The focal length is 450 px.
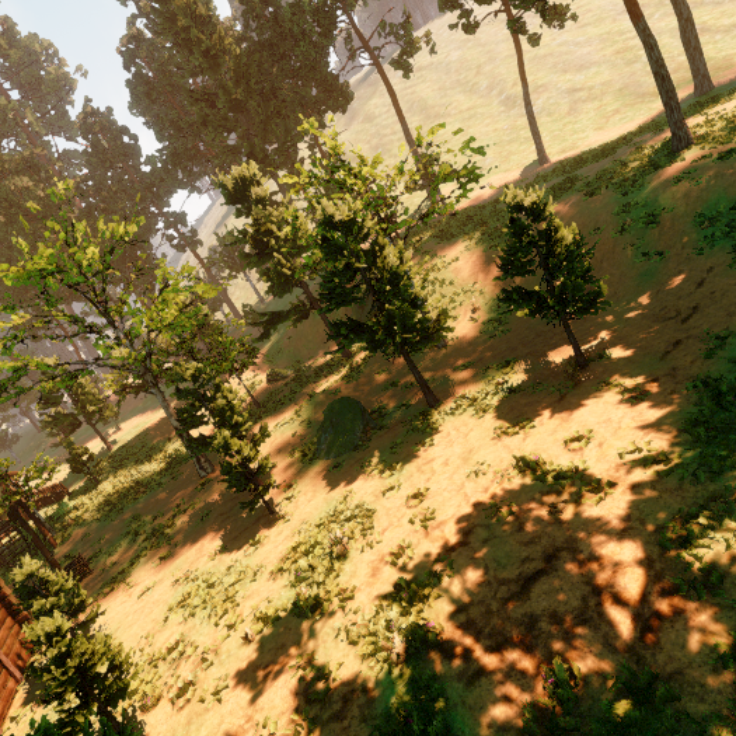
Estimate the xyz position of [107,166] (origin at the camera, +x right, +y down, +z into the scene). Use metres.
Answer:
(-29.87, -23.14, 48.65)

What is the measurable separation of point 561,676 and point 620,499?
13.2ft

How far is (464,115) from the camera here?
184 ft

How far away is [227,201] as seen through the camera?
27.4 metres

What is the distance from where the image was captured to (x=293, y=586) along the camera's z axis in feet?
40.7

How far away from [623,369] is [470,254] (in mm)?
14654

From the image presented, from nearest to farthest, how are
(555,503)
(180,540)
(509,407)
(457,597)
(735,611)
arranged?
1. (735,611)
2. (457,597)
3. (555,503)
4. (509,407)
5. (180,540)

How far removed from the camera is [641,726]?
20.9 feet

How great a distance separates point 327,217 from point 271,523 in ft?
35.6

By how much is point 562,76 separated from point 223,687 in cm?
5779

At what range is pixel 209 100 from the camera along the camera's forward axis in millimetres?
40987

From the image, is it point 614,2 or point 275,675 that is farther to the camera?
point 614,2

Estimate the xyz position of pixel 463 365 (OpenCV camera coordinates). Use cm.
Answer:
(409, -17, 1972)

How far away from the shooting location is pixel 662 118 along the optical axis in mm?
29638

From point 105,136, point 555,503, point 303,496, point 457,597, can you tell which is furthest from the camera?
point 105,136

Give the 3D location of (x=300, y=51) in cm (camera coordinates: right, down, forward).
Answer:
(-561, -2632, 3561)

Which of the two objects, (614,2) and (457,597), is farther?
(614,2)

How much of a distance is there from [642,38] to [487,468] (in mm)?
20898

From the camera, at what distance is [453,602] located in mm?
9587

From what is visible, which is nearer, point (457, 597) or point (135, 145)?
point (457, 597)

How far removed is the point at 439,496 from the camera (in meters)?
12.8

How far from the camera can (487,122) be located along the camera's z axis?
50.4m

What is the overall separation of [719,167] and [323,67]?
33716 millimetres
